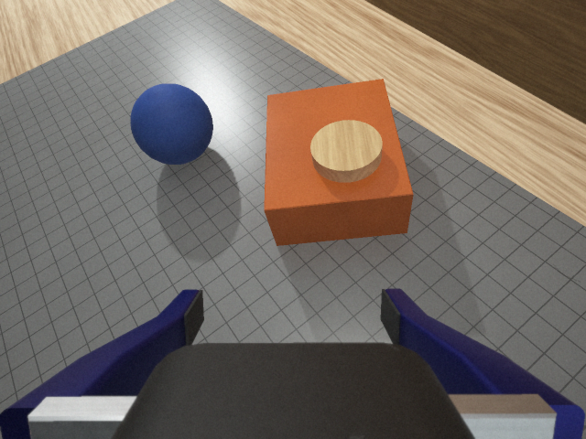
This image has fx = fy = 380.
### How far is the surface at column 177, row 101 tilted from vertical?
About 56 degrees.

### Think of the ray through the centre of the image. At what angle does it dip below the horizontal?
About 54 degrees.

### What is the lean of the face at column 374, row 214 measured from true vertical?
About 0 degrees.

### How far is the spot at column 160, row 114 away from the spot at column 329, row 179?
About 12.1 centimeters.

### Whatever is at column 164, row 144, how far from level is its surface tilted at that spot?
About 77 degrees.

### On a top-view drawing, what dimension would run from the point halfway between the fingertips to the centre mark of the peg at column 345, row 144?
About 10.7 centimeters.

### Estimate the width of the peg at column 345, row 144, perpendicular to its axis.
About 4.0 centimeters.

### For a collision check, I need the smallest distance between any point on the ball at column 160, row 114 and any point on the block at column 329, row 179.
About 4.3 centimeters.

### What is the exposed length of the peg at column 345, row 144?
About 1.0 centimeters.

